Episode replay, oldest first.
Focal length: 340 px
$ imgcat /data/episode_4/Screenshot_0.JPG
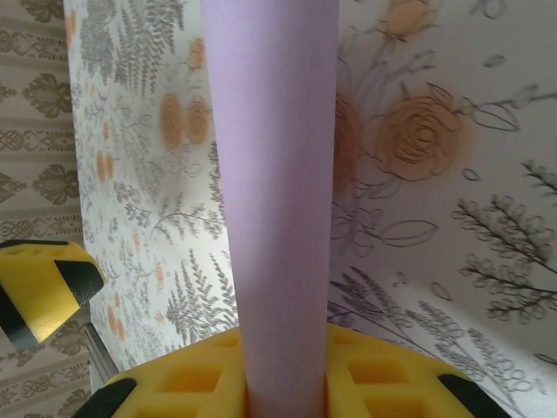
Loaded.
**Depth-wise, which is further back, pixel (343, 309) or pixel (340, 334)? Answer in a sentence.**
I think pixel (343, 309).

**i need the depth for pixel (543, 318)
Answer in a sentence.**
Pixel (543, 318) sits about 8.6 centimetres away.

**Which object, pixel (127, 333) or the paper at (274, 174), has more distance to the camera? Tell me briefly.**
Probably pixel (127, 333).

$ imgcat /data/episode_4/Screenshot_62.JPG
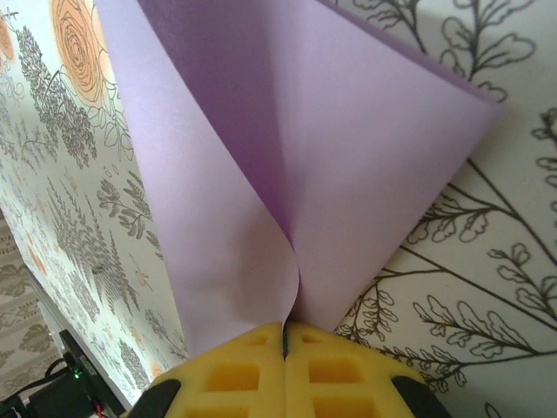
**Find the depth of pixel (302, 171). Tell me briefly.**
Looks like 6.8 centimetres.

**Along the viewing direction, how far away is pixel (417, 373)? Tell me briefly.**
Roughly 6.2 centimetres from the viewpoint.

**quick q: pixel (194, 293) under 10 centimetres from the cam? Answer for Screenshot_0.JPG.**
No.

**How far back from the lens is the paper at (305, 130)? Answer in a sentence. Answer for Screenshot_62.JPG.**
It's roughly 6.4 centimetres from the lens.

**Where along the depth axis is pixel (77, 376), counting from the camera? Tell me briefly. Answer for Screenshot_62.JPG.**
Looks like 41.9 centimetres.

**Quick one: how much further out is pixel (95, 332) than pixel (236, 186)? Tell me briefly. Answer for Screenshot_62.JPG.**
By about 23.6 centimetres.

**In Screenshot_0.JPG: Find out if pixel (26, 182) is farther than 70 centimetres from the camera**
No.

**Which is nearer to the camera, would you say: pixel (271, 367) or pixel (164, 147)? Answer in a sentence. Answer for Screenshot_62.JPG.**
Pixel (271, 367) is closer to the camera.

